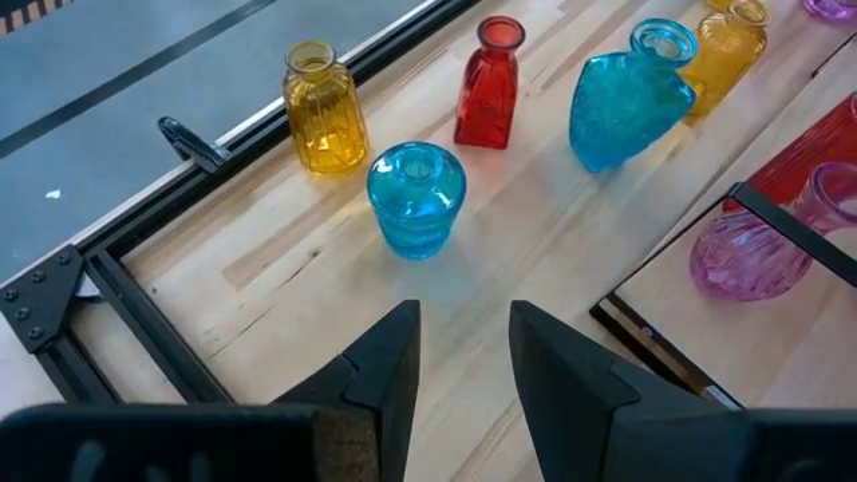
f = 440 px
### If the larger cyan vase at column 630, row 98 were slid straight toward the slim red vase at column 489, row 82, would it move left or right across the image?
left

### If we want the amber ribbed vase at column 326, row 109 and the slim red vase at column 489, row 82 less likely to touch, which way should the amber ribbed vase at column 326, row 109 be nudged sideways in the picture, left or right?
left

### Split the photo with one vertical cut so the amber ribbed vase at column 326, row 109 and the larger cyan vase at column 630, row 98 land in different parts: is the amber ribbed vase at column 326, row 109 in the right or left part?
left

